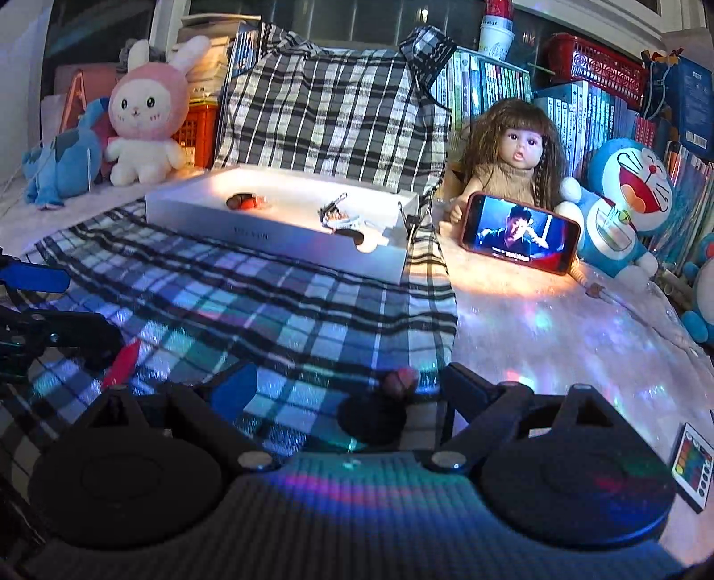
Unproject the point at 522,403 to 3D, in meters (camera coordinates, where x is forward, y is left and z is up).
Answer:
(0.076, -0.045, -0.032)

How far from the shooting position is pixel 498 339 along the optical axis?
0.817 feet

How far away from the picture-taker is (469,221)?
40.5 centimetres

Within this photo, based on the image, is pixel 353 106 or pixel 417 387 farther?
pixel 353 106

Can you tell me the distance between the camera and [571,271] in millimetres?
395

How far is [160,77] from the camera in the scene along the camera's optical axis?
1.377 feet

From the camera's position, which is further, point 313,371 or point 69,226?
point 69,226

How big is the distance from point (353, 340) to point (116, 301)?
0.186 meters

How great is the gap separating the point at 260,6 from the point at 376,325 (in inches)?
39.26

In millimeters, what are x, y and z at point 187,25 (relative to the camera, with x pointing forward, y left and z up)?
(491, 359, 560)

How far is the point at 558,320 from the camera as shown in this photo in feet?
0.935

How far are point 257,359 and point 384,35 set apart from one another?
2.809 ft

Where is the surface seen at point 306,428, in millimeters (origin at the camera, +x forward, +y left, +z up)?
(158, 24, -74)

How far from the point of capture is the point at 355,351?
21.5 centimetres

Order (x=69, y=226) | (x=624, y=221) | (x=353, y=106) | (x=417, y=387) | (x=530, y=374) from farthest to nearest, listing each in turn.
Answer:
(x=353, y=106) → (x=624, y=221) → (x=69, y=226) → (x=530, y=374) → (x=417, y=387)

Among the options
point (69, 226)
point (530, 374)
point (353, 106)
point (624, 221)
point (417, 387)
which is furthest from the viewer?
point (353, 106)

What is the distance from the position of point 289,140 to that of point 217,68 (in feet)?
0.754

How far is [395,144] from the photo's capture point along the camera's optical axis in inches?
19.37

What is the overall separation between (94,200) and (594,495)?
0.611m

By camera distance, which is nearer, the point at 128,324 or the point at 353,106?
the point at 128,324

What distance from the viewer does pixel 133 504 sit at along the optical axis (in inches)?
1.43

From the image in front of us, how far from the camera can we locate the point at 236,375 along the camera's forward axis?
0.112m

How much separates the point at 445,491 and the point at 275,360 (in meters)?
0.162
